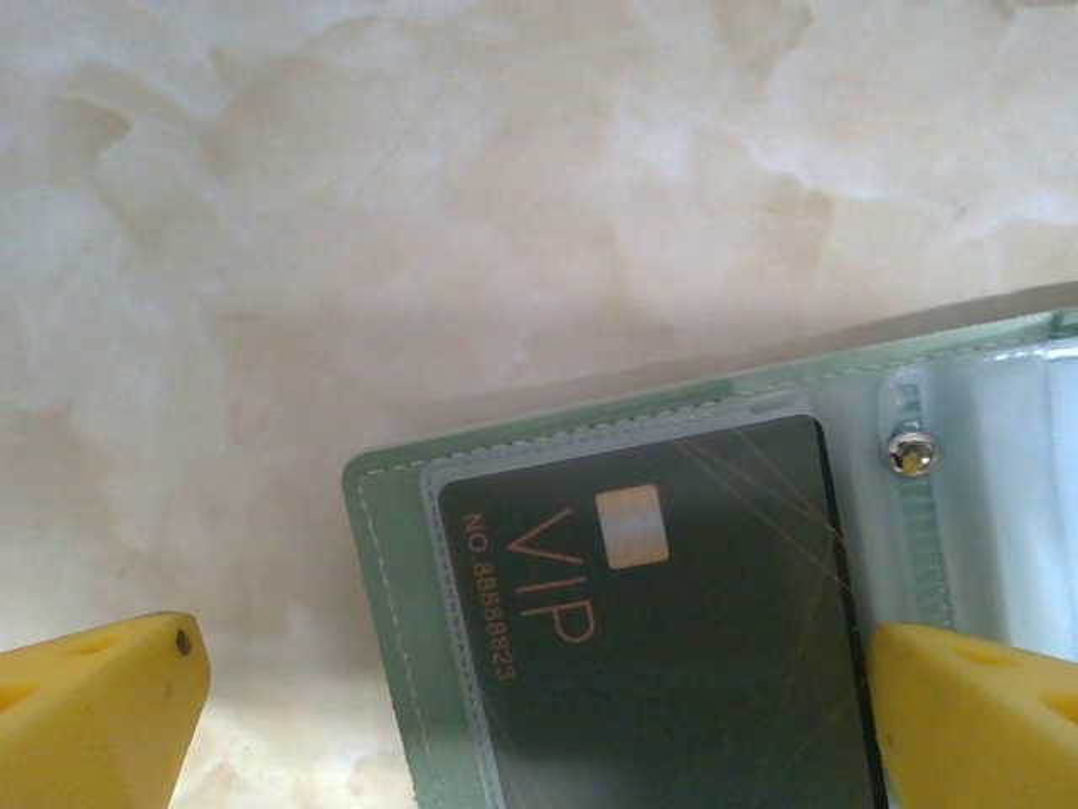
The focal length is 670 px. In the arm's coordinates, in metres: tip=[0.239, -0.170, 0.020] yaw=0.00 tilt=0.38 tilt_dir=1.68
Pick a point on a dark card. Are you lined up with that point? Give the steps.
Dark card: pixel (674, 626)
Spot straight below the gripper: (533, 649)
Error right in the picture ≈ 0.020 m
Error up in the picture ≈ 0.004 m
Picture right, in the arm's axes = (cos(yaw), sin(yaw)) = (cos(0.00), sin(0.00)) = (1.000, 0.000)
Picture up, in the arm's axes = (-sin(yaw), cos(yaw)) = (0.000, 1.000)
Move = error right × picture right + error up × picture up = 0.020 × (1.000, 0.000) + 0.004 × (0.000, 1.000) = (0.020, 0.004) m
Goal = tip + move = (0.239, -0.170) + (0.020, 0.004) = (0.259, -0.166) m
Length of the move = √(0.020² + 0.004²) = 0.02040 m
Lined up (within 0.02 m)? 0.02040 ≥ 0.02, so no
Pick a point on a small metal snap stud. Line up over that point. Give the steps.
Small metal snap stud: pixel (910, 449)
Spot straight below the gripper: (533, 649)
Error right in the picture ≈ 0.052 m
Error up in the picture ≈ 0.029 m
Picture right, in the arm's axes = (cos(yaw), sin(yaw)) = (cos(0.00), sin(0.00)) = (1.000, 0.000)
Picture up, in the arm's axes = (-sin(yaw), cos(yaw)) = (0.000, 1.000)
Move = error right × picture right + error up × picture up = 0.052 × (1.000, 0.000) + 0.029 × (0.000, 1.000) = (0.052, 0.029) m
Goal = tip + move = (0.239, -0.170) + (0.052, 0.029) = (0.291, -0.141) m
Length of the move = √(0.052² + 0.029²) = 0.060 m
Lined up to begin with (within 0.02 m)? 0.060 ≥ 0.02, so no
